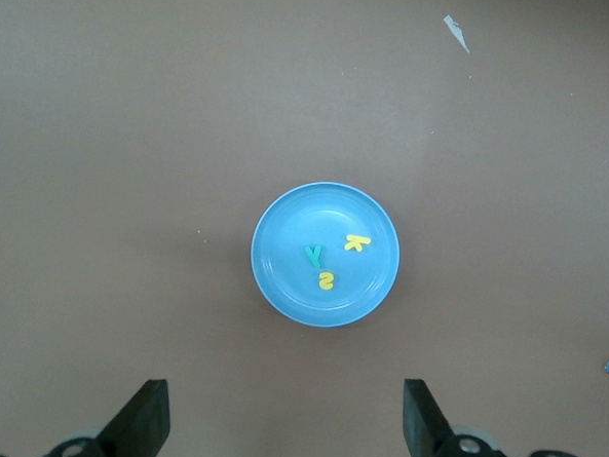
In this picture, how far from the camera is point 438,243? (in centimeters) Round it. Approximately 55cm
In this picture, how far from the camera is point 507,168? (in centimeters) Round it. Approximately 53cm
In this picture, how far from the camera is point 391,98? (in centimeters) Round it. Approximately 53cm
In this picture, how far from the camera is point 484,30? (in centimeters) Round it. Approximately 51cm
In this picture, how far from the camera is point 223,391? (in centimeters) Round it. Approximately 59cm
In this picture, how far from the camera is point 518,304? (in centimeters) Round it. Approximately 55cm
